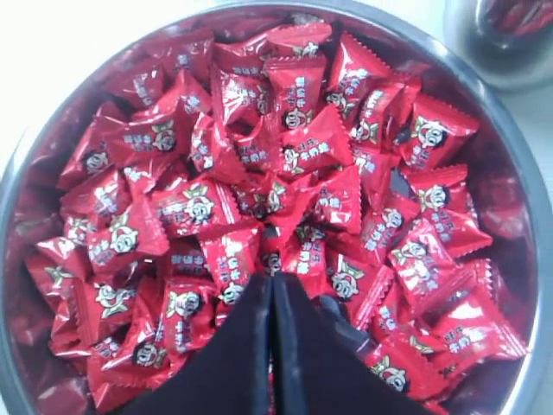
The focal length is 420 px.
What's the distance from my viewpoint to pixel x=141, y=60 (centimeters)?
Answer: About 20.4 centimeters from the camera.
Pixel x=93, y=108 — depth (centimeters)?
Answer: Approximately 21.0 centimeters.
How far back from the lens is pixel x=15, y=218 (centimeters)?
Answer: It's about 19.0 centimeters away.
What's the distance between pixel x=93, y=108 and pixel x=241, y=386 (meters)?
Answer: It's about 0.181 meters.
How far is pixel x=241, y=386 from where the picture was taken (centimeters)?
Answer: Depth: 6.5 centimeters.
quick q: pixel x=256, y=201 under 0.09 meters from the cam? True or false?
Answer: false
